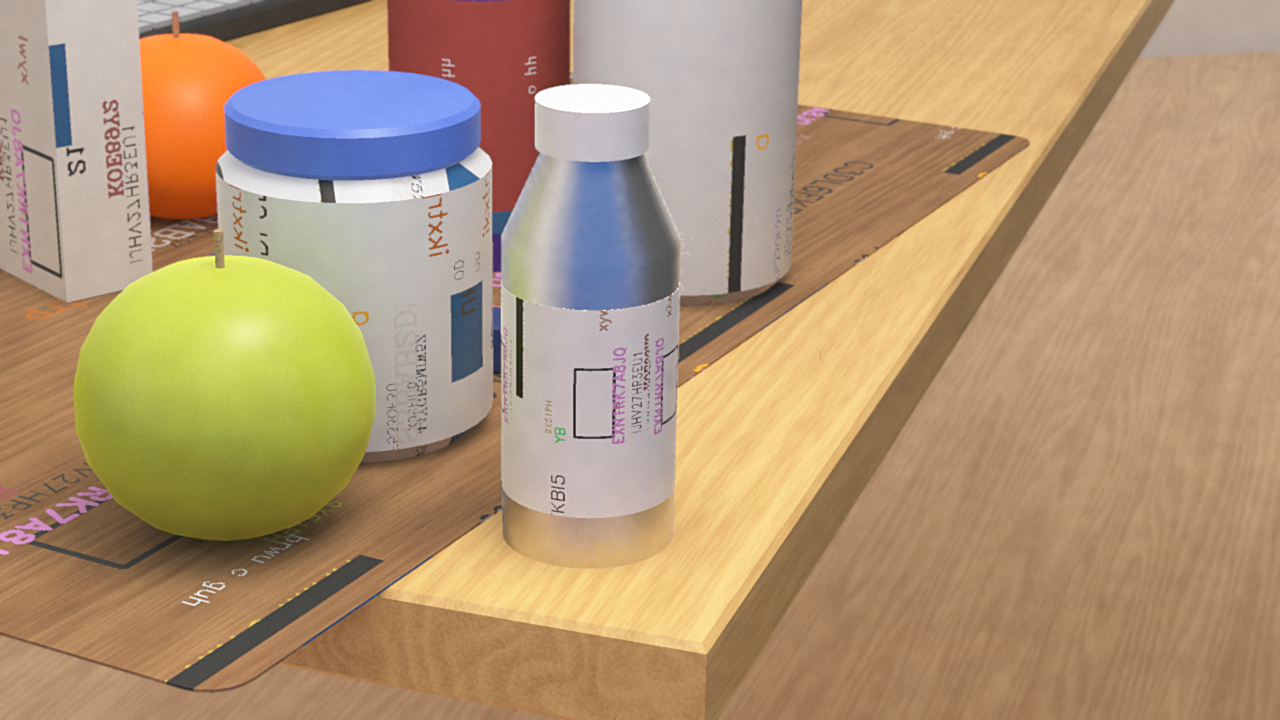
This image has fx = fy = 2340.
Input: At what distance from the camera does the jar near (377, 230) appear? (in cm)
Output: Close to 66.5 cm.
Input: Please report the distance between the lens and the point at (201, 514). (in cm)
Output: Estimated at 61.4 cm.
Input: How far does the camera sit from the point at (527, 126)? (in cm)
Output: About 85.1 cm.
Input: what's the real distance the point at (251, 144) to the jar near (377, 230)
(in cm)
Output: I get 4.4 cm.
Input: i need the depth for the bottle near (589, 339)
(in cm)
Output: Depth: 60.9 cm.
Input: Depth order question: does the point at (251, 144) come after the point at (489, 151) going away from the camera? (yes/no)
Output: no
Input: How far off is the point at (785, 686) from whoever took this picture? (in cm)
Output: About 208.6 cm from the camera.
